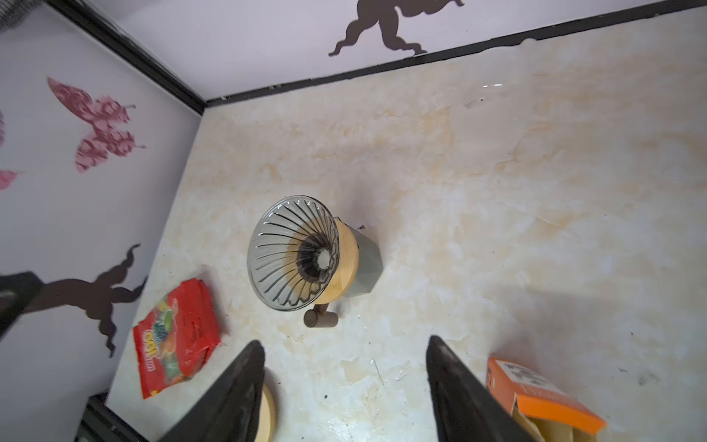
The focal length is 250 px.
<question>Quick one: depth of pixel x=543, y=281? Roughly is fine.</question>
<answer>Its depth is about 29 cm.</answer>
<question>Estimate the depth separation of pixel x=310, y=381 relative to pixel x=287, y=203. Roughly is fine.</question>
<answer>Around 10 cm deeper.</answer>
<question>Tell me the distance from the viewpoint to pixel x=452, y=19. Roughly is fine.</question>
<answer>Roughly 42 cm.</answer>
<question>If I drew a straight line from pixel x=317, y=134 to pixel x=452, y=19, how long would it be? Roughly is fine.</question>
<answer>Looks like 30 cm.</answer>
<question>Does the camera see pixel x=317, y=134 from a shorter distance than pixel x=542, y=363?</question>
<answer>no</answer>
